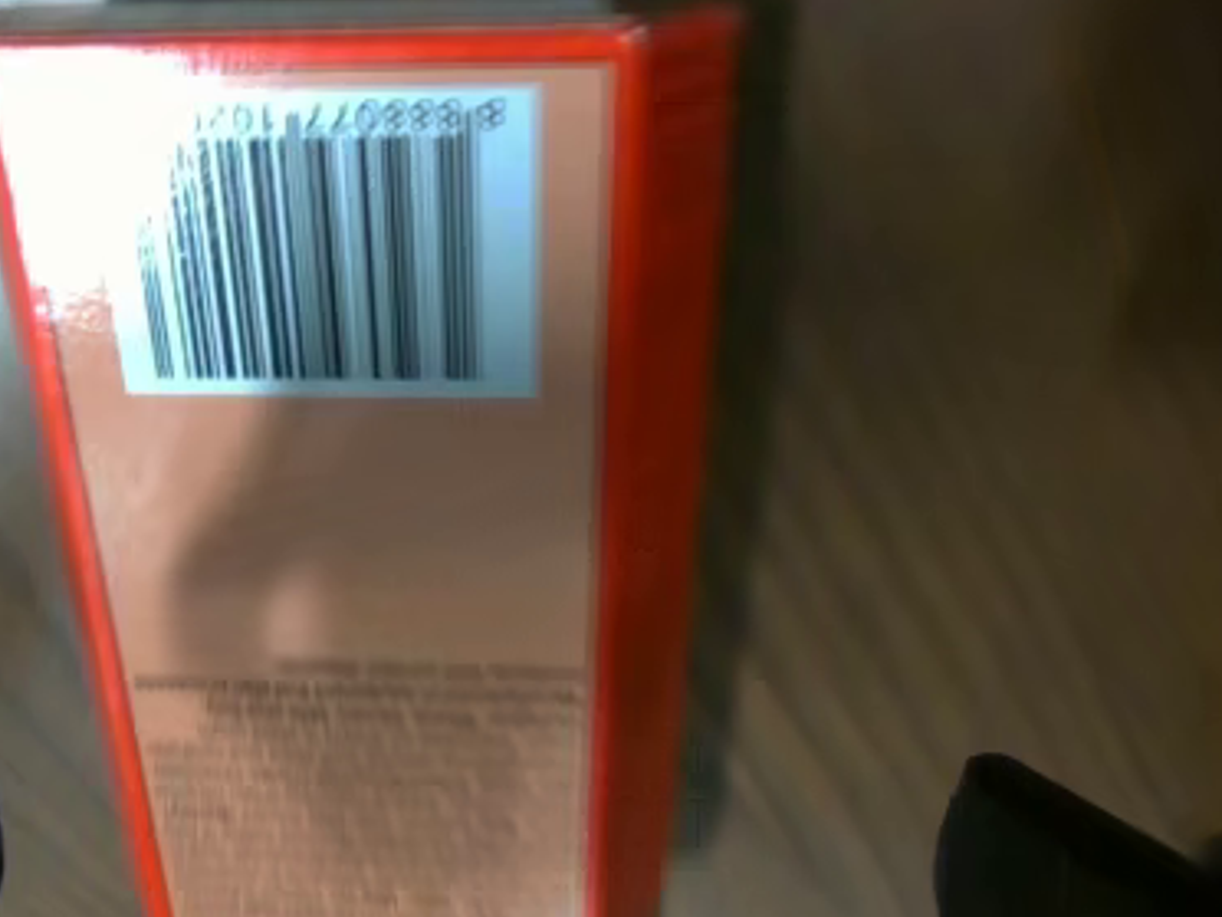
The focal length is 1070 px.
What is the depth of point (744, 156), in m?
0.13
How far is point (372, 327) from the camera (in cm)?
9.9
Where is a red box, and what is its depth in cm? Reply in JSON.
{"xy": [359, 211], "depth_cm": 9.4}
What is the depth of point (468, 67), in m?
0.09
